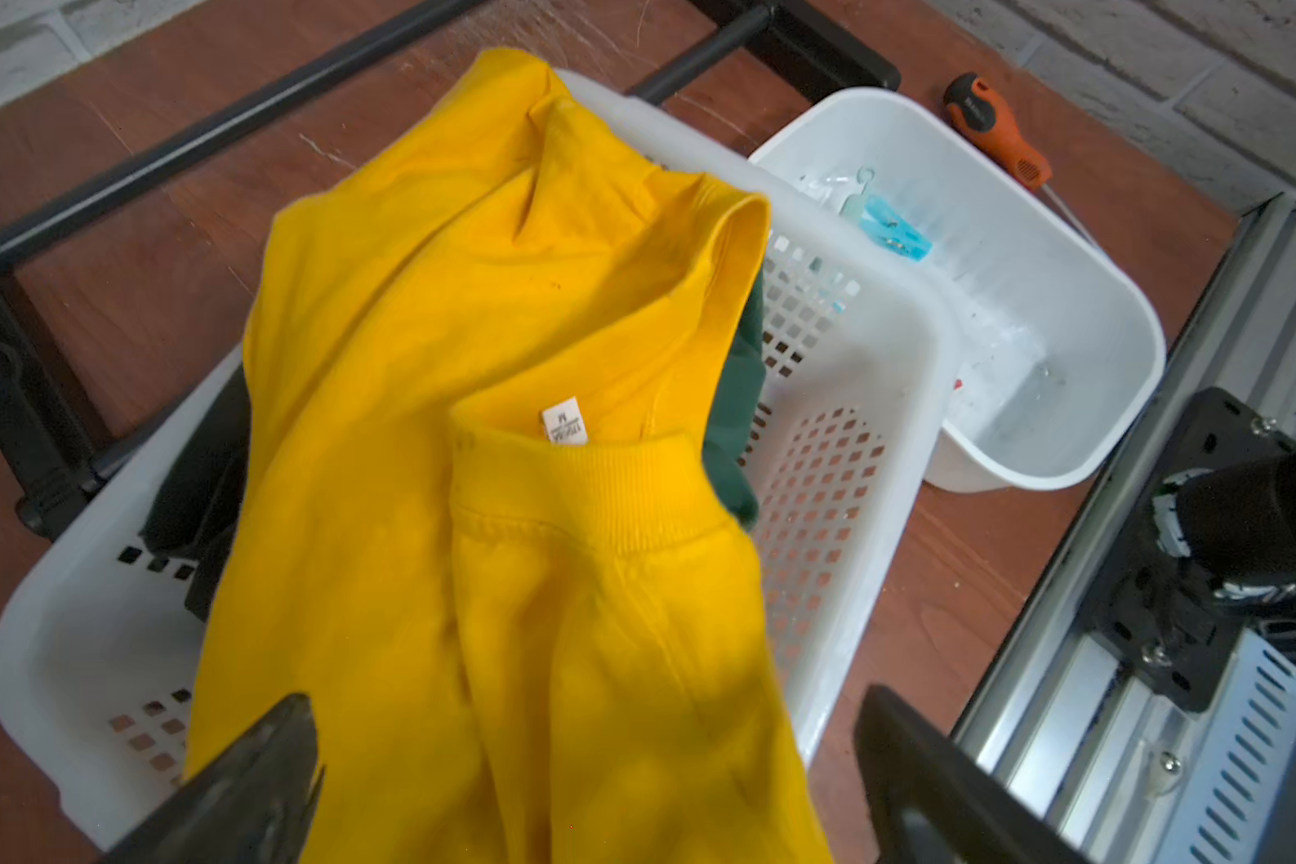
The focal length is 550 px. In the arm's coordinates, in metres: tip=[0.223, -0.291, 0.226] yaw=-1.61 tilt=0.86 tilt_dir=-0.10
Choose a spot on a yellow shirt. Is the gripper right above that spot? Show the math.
Yellow shirt: at (501, 594)
Going straight down, the gripper lands at: (583, 695)
Offset right in the image ≈ -0.020 m
Offset up in the image ≈ 0.021 m
Image right, in the arm's axes = (cos(yaw), sin(yaw)) = (cos(-1.61), sin(-1.61)) = (-0.039, -0.999)
Image up, in the arm's axes = (-sin(yaw), cos(yaw)) = (0.999, -0.039)
Move = offset right × image right + offset up × image up = -0.020 × (-0.039, -0.999) + 0.021 × (0.999, -0.039) = (0.022, 0.019) m
Target = tip + move = (0.223, -0.291) + (0.022, 0.019) = (0.245, -0.272) m
Distance to move = √(0.022² + 0.019²) = 0.029 m
Lined up (within 0.02 m)? 0.029 ≥ 0.02, so no
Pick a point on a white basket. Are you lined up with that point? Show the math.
White basket: at (1062, 335)
Going straight down, the gripper lands at: (583, 695)
Offset right in the image ≈ 0.327 m
Offset up in the image ≈ 0.186 m
Image right, in the arm's axes = (cos(yaw), sin(yaw)) = (cos(-1.61), sin(-1.61)) = (-0.039, -0.999)
Image up, in the arm's axes = (-sin(yaw), cos(yaw)) = (0.999, -0.039)
Move = offset right × image right + offset up × image up = 0.327 × (-0.039, -0.999) + 0.186 × (0.999, -0.039) = (0.173, -0.334) m
Target = tip + move = (0.223, -0.291) + (0.173, -0.334) = (0.396, -0.625) m
Distance to move = √(0.173² + (-0.334)²) = 0.376 m
Lined up (within 0.02 m)? 0.376 ≥ 0.02, so no
